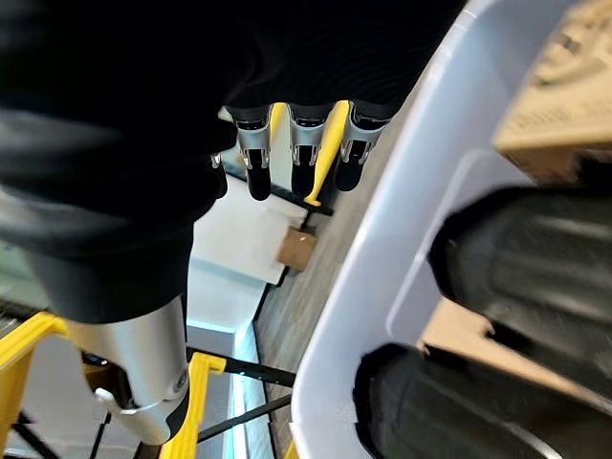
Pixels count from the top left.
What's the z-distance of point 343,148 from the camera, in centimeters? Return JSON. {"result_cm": 14.3}
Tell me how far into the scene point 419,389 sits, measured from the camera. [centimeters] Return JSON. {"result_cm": 28.0}
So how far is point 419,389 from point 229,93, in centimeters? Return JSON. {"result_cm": 30.5}
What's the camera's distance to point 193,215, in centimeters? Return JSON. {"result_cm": 6.2}
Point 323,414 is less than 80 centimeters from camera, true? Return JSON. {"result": true}
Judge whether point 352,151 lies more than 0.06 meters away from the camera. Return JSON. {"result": true}
